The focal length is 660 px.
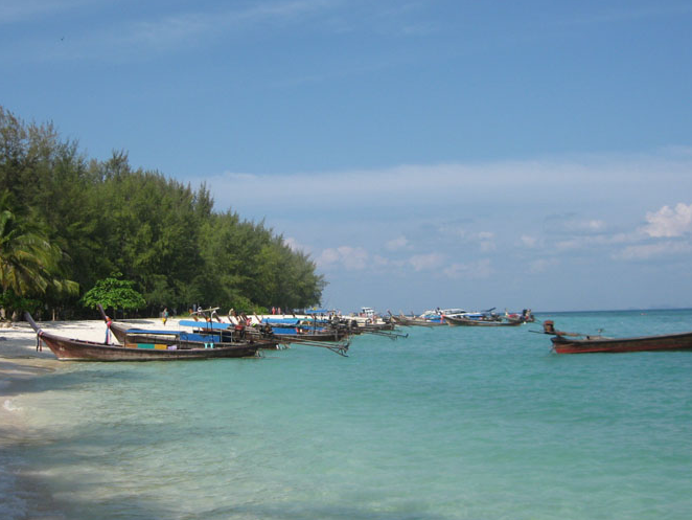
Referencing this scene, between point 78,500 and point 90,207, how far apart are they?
141 ft

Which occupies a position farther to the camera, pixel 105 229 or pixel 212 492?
pixel 105 229

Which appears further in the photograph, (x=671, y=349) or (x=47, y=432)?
(x=671, y=349)

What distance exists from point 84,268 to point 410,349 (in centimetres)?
2314

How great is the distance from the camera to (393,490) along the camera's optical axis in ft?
30.2

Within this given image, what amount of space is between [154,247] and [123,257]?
2521 millimetres

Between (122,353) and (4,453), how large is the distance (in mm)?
15887

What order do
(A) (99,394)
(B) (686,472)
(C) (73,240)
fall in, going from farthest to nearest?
1. (C) (73,240)
2. (A) (99,394)
3. (B) (686,472)

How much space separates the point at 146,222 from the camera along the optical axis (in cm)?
5409

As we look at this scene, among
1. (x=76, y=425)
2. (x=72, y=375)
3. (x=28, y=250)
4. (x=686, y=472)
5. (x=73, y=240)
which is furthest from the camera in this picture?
(x=73, y=240)

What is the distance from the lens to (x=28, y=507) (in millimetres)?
7196

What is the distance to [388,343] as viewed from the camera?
167 feet

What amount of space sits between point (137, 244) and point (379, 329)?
22937 millimetres

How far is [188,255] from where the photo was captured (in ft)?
190

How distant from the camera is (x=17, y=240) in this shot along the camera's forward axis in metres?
33.4

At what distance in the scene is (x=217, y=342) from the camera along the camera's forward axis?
2976 cm

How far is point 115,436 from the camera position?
11.8m

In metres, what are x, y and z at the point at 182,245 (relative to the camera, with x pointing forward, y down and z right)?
(56.37, -1.25, -14.07)

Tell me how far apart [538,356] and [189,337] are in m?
20.2

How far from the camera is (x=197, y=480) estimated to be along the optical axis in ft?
29.8

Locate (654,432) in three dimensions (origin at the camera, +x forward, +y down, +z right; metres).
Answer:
(14.43, 3.70, 6.62)

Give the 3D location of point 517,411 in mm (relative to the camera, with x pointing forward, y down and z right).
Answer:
(17312, 3930, 4448)
